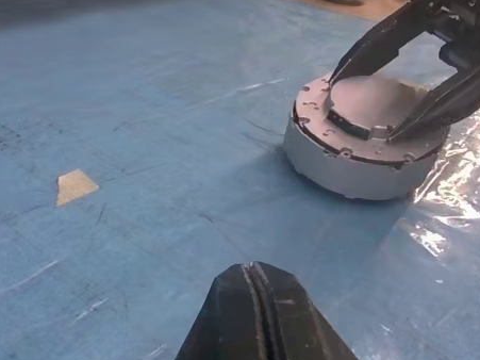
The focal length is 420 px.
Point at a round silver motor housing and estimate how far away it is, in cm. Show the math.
Location: (335, 145)
Edges: (291, 114), (436, 158)
Span in pixels = sqrt((436 - 291)^2 + (158 - 114)^2) = 152 px
Actual span: about 8.7 cm
Depth = focal length * actual span / span in pixels = 420 * 8.7 / 152 = 24.0 cm
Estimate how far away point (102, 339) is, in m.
0.161
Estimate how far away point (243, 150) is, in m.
0.287
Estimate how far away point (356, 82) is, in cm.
26.1
